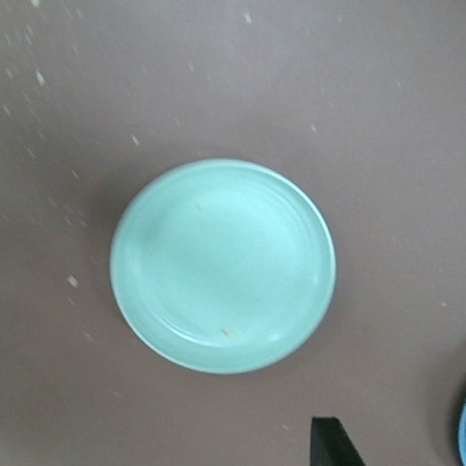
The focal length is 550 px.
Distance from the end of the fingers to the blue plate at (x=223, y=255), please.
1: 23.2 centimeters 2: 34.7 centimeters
2
